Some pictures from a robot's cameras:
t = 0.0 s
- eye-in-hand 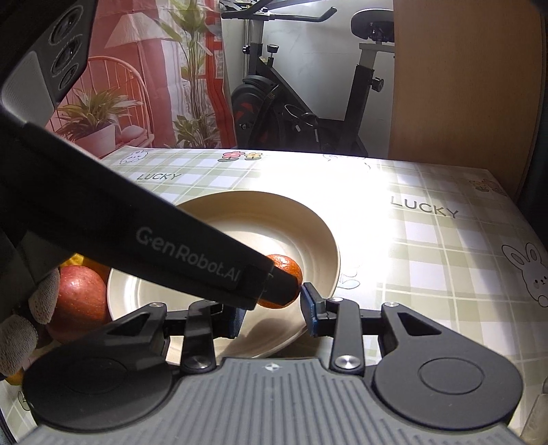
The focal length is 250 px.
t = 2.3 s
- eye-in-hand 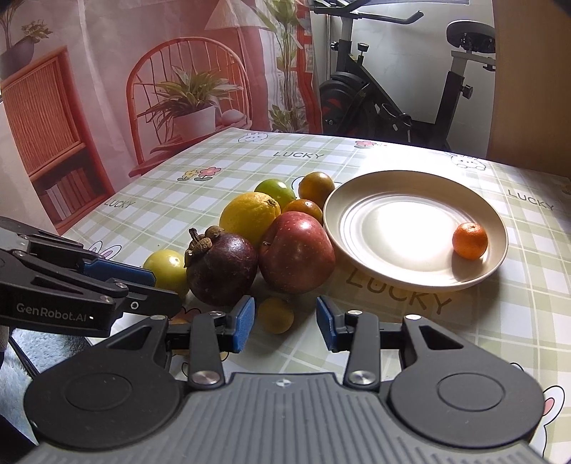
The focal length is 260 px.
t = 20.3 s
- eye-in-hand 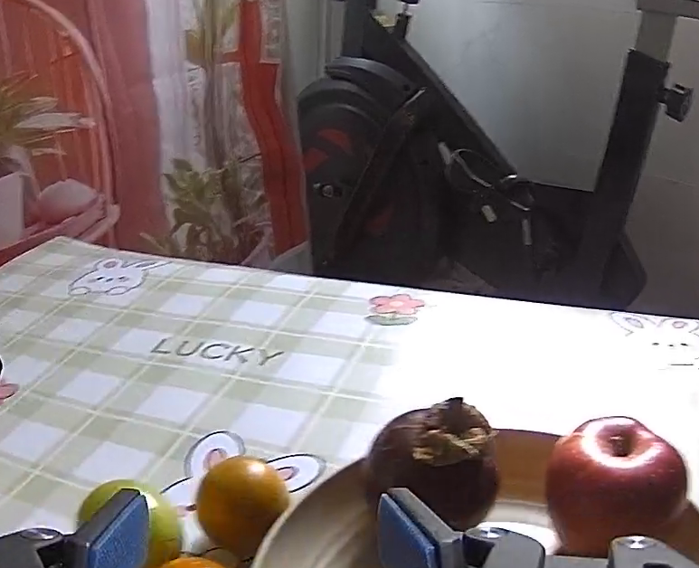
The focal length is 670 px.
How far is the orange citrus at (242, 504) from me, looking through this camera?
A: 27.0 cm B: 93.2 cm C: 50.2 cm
A
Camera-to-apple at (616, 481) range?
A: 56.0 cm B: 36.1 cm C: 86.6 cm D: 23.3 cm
D
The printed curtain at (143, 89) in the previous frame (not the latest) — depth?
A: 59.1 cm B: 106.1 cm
A
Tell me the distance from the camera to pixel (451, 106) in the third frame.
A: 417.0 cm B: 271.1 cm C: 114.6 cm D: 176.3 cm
C
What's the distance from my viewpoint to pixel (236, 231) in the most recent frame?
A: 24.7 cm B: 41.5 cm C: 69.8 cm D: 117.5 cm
D
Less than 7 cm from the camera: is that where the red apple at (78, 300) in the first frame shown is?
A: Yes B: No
B
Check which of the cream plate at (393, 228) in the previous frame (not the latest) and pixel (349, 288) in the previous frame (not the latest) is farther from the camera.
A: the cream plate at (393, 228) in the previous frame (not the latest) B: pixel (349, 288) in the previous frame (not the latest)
A
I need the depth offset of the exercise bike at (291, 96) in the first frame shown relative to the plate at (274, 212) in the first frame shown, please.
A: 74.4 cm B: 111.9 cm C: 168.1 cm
A
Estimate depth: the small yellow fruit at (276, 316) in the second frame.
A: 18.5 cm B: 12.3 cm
A
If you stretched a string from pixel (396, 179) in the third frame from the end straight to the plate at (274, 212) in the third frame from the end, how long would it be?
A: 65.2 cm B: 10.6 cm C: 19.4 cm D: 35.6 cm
C
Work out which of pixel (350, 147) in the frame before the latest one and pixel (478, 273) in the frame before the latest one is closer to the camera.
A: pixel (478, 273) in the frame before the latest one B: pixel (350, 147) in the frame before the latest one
A
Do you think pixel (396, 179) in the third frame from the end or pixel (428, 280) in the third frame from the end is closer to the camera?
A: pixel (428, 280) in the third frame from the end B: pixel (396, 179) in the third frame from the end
A
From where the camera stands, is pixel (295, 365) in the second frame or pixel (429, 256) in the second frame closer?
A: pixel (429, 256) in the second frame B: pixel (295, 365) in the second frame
B
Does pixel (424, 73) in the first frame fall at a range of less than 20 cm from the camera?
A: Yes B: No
B
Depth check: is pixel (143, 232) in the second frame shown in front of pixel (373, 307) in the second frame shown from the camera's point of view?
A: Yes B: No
B
